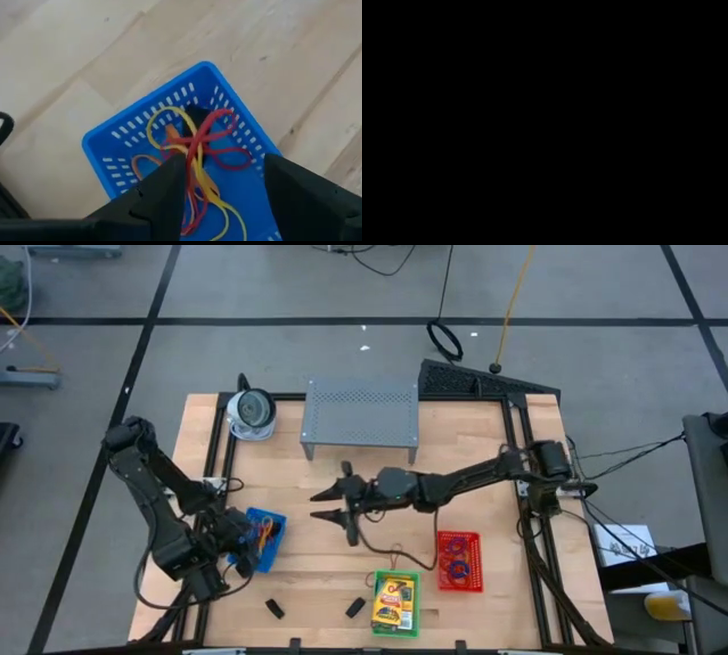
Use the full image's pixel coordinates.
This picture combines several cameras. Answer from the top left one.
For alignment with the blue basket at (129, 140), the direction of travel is left.
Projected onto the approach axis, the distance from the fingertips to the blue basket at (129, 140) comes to 11.0cm.
